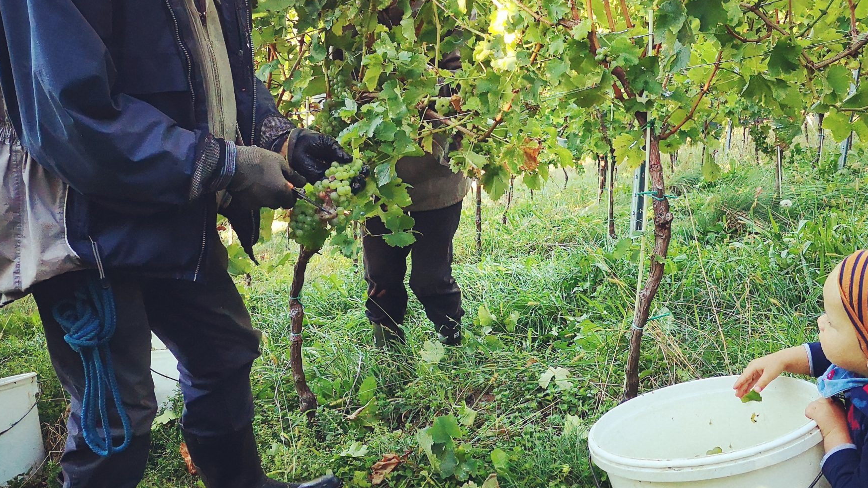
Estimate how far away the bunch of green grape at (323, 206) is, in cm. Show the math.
Opposite edges: (355, 160), (304, 250)
Physical span ≈ 31.5 cm
Span in pixels = √((355 - 304)² + (250 - 160)²) = 103 px
Focal length ≈ 760 px
Distance = focal length × physical span / span in pixels = 760 × 31.5 / 103 = 232.4 cm
